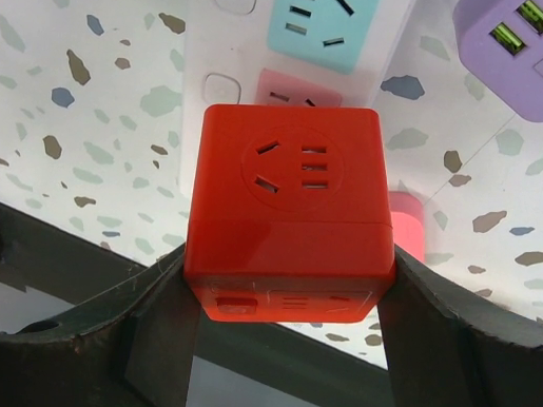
Between pixel <70, 58> and pixel <357, 157>, the one lying at greater depth is pixel <70, 58>.
The 3D distance between the red cube plug @ <284, 204> and the green USB ports @ <537, 14> comes to 9.8 cm.
In camera coordinates, pixel <50, 324> has a depth of 7.9 cm.
From the viewpoint, pixel <463, 246> is farther than pixel <522, 132> by approximately 5.7 cm.
Between the green USB ports @ <537, 14> and pixel <377, 343>, the lens is nearest to the green USB ports @ <537, 14>.
The camera sees the red cube plug @ <284, 204> at a depth of 12.5 cm.
Seen from the camera, pixel <473, 8> lies at a depth of 13.5 cm.
